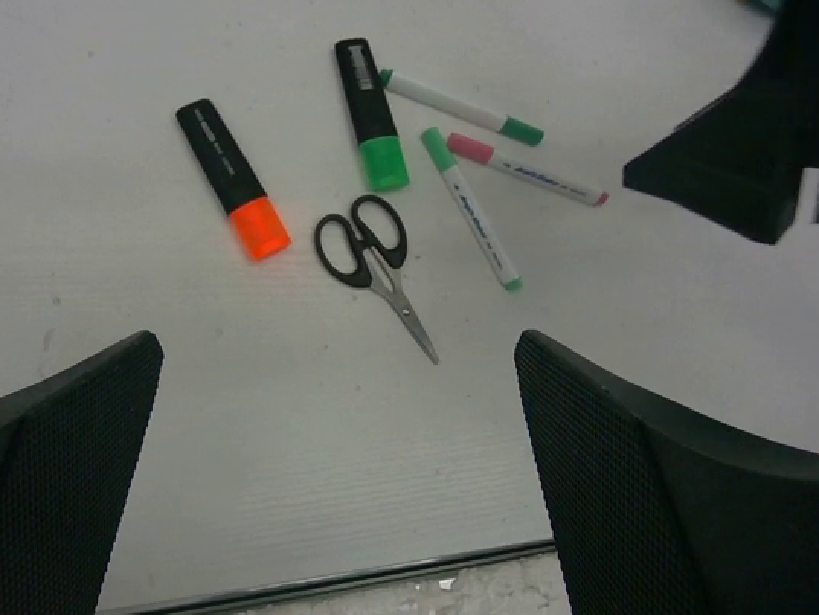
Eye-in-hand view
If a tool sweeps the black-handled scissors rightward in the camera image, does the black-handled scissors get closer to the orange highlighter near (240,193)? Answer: no
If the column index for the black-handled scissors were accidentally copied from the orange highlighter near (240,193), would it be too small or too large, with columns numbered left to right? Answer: too small
